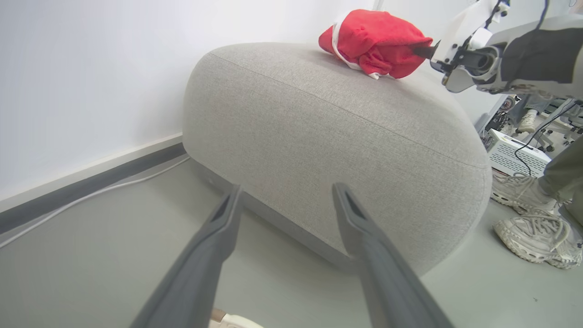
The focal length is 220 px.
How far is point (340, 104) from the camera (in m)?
0.325
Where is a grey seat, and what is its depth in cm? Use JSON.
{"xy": [328, 132], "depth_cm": 32.3}
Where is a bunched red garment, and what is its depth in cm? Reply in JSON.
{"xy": [378, 40], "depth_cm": 34.0}
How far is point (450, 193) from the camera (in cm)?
27.9
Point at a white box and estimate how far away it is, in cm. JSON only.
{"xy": [514, 157], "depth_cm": 105.4}
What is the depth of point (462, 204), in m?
0.281
